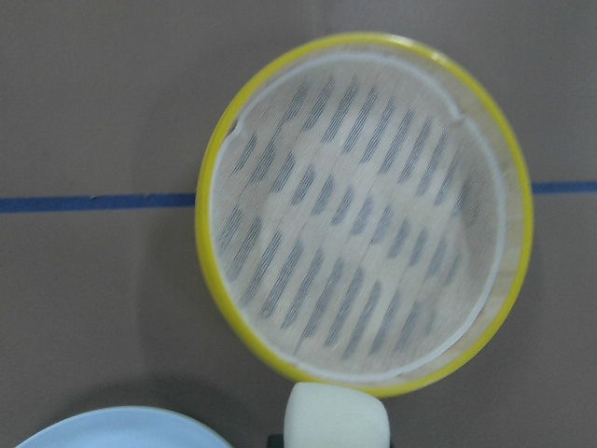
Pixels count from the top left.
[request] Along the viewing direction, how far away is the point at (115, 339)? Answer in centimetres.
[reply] 28.8 cm
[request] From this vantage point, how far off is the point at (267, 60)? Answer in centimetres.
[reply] 33.4 cm
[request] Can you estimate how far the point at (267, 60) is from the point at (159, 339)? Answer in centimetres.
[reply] 22.0 cm
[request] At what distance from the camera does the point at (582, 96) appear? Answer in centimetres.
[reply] 40.1 cm
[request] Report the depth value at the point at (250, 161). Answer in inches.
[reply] 11.3 in
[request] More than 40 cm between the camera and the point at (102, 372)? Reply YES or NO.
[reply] NO
